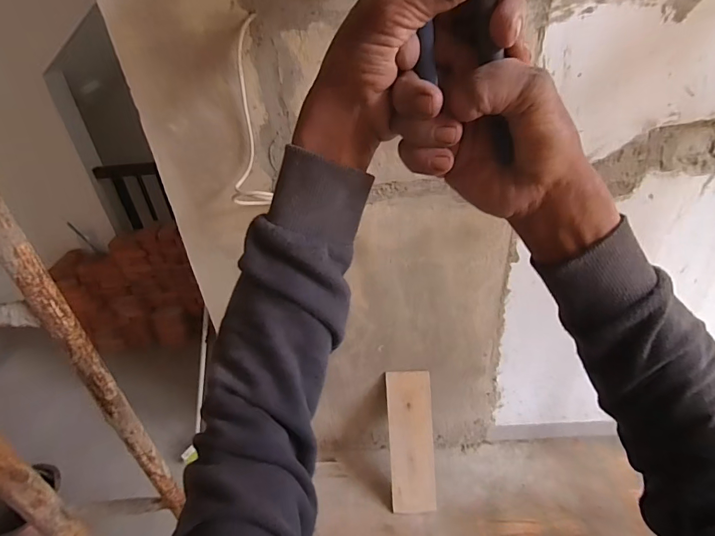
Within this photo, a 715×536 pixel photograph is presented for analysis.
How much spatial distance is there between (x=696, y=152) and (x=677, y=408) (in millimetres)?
1036

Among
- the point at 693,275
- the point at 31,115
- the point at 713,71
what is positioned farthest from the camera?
the point at 31,115

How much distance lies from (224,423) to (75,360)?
0.26 meters

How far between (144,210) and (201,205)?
1261mm

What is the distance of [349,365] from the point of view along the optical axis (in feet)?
4.30

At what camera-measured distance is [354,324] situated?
124.0 cm

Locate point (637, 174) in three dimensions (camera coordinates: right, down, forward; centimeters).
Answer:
(69.8, -23.3, 99.9)

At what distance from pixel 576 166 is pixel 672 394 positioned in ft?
0.54

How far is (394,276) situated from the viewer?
116.9 cm

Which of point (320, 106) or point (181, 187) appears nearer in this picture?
point (320, 106)

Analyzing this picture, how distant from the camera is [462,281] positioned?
1.19 metres

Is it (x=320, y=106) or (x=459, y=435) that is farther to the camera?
(x=459, y=435)

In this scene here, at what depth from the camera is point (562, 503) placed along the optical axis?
1323mm

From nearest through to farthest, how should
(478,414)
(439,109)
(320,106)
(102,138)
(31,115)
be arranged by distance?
(439,109) < (320,106) < (478,414) < (31,115) < (102,138)

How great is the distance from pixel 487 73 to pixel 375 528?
144.8 centimetres

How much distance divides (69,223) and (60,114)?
0.51 metres

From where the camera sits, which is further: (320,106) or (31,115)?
(31,115)

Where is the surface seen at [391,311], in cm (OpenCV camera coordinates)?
(10.6, 13.6, 123.7)

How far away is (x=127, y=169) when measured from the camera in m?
2.01

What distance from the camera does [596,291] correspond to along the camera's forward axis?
26.3 centimetres

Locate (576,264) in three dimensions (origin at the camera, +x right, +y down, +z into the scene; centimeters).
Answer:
(14.3, -0.2, 26.2)

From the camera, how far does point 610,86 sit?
89.4 centimetres

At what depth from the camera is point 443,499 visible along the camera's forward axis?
4.584 feet
